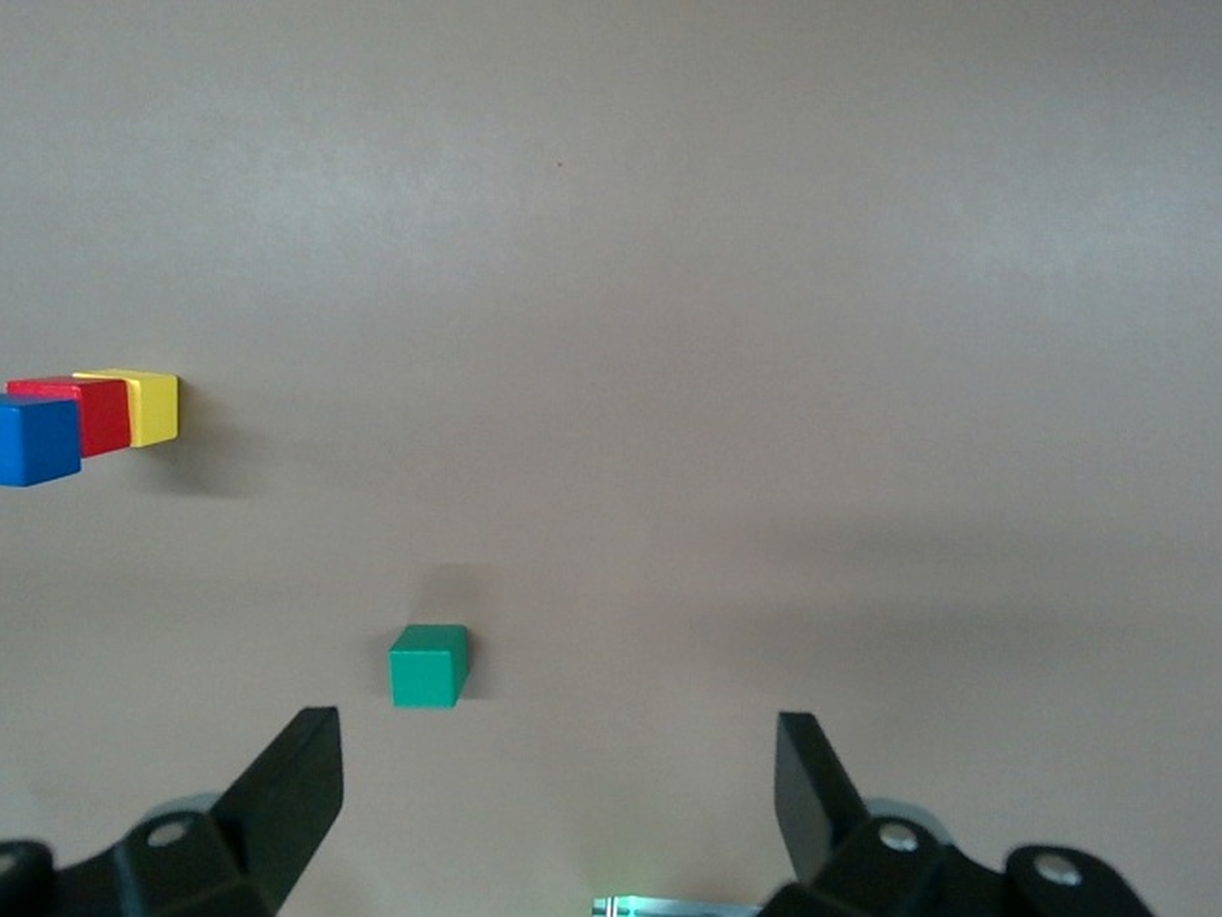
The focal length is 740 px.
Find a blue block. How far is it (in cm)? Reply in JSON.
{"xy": [41, 428], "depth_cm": 45.0}
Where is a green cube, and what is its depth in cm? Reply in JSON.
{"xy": [430, 650], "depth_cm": 56.8}
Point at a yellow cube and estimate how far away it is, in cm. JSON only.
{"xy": [149, 390], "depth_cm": 54.3}
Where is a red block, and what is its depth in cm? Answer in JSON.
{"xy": [100, 396], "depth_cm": 49.8}
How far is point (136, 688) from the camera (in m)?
0.626
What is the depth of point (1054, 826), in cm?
64.4
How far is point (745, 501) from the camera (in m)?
0.592
